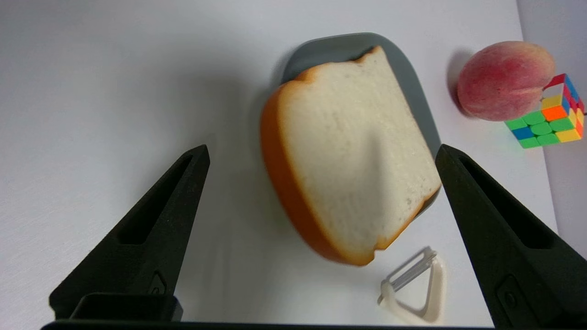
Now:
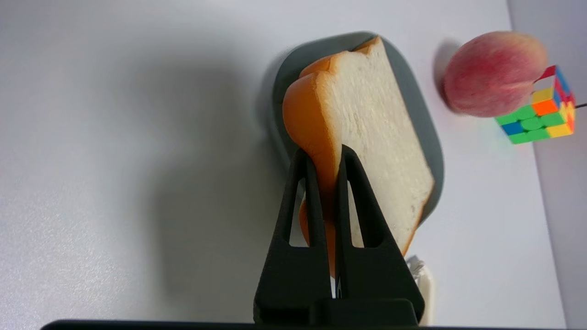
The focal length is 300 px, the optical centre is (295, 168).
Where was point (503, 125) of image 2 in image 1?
[514, 130]
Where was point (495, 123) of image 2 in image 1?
[506, 128]
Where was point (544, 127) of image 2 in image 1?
[553, 132]
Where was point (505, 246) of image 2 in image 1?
hidden
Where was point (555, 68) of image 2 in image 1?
[564, 76]
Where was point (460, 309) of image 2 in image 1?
[470, 300]
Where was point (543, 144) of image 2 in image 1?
[553, 148]
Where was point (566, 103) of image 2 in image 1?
[574, 110]
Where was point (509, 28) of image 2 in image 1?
[520, 38]
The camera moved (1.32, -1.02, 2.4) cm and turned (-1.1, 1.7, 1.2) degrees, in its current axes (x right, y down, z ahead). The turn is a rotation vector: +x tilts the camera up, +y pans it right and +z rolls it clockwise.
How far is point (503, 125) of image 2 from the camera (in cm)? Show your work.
Same point in image 1: (514, 130)
Lens distortion: small
Corrected for the turn = (514, 130) rotated by (1.1, -1.7, -1.2) degrees = (500, 121)
Disparity in y = 121 - 125 = -4 px, too small to triangulate
Depth by eye ≈ 37.4 cm
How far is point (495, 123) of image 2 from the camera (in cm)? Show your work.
Same point in image 1: (506, 128)
Lens distortion: small
Corrected for the turn = (506, 128) rotated by (1.1, -1.7, -1.2) degrees = (493, 119)
Disparity in y = 119 - 123 = -4 px, too small to triangulate
Depth by eye ≈ 37.3 cm
